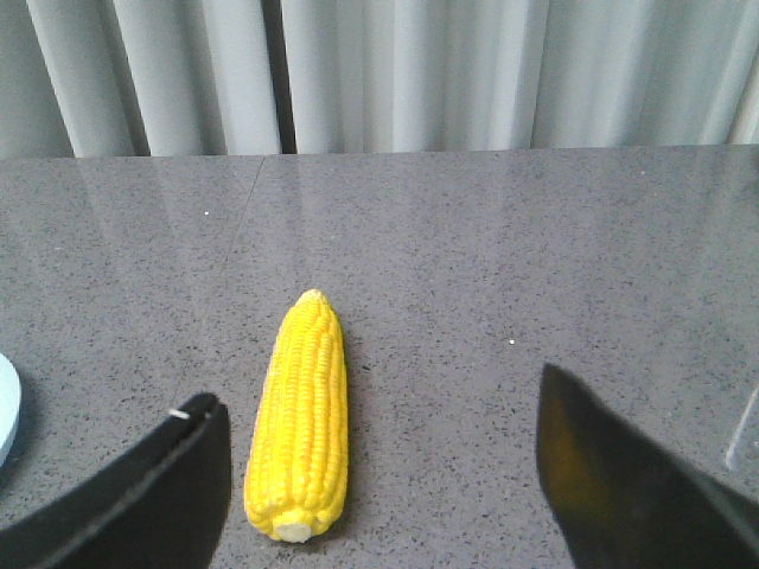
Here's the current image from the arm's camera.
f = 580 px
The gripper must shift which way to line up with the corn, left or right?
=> Left
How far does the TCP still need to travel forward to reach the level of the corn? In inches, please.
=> Approximately 6.3 inches
